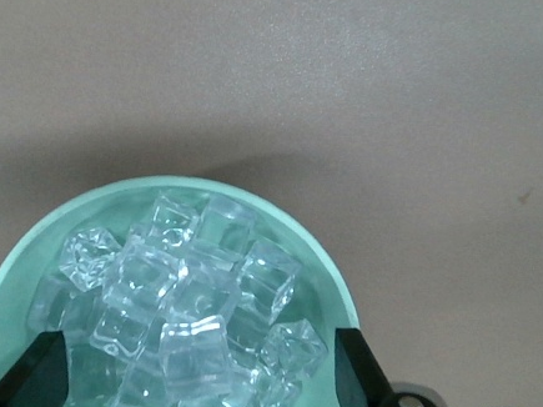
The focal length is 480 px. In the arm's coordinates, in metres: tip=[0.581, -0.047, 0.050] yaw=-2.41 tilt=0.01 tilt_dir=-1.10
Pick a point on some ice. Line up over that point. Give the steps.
Ice: pixel (195, 353)
Going straight down, the gripper lands at: (204, 309)
Offset right in the image: about -0.004 m
Offset up in the image: about -0.019 m
Image right, in the arm's axes = (cos(yaw), sin(yaw)) = (cos(-2.41), sin(-2.41)) = (-0.744, -0.668)
Image up, in the arm's axes = (-sin(yaw), cos(yaw)) = (0.668, -0.744)
Move = offset right * image right + offset up * image up = -0.004 * (-0.744, -0.668) + (-0.019) * (0.668, -0.744) = (-0.010, 0.017) m
New position = tip + move = (0.581, -0.047) + (-0.010, 0.017) = (0.571, -0.030) m
Distance to move = sqrt((-0.010)^2 + 0.017^2) = 0.01972 m
Lined up before moving (within 0.02 m)? 0.01972 < 0.02, so yes
